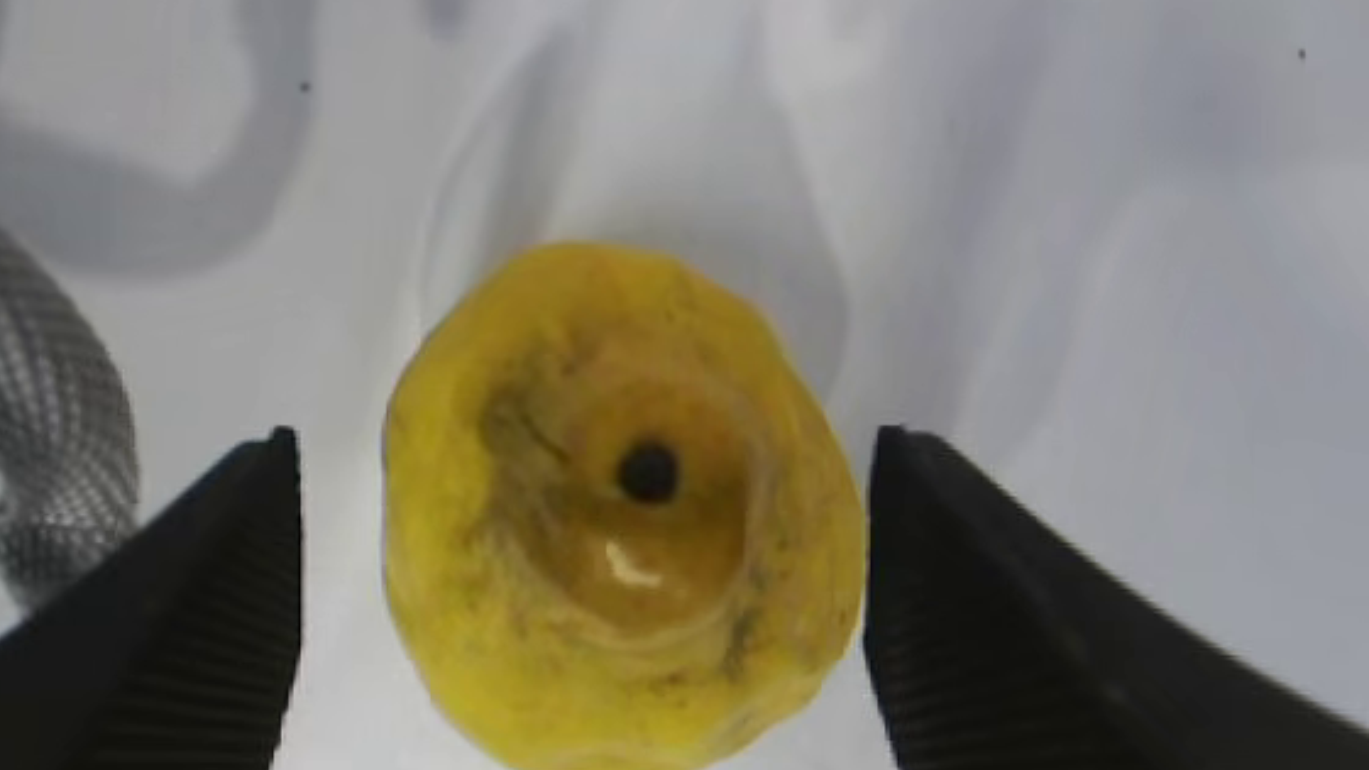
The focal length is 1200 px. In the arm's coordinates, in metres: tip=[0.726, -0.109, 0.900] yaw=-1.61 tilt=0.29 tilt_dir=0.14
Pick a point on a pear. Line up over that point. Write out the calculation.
Pear: at (624, 504)
Spot straight below the gripper: (583, 480)
Gap right in the image ≈ 0.004 m
Gap up in the image ≈ -0.003 m
Image right, in the arm's axes = (cos(yaw), sin(yaw)) = (cos(-1.61), sin(-1.61)) = (-0.039, -0.999)
Image up, in the arm's axes = (-sin(yaw), cos(yaw)) = (0.999, -0.039)
Move = gap right × image right + gap up × image up = 0.004 × (-0.039, -0.999) + (-0.003) × (0.999, -0.039) = (-0.003, -0.004) m
New position = tip + move = (0.726, -0.109) + (-0.003, -0.004) = (0.723, -0.113) m
Distance to move = √((-0.003)² + (-0.004)²) = 0.005 m
Lined up already (within 0.02 m)? 0.005 < 0.02, so yes
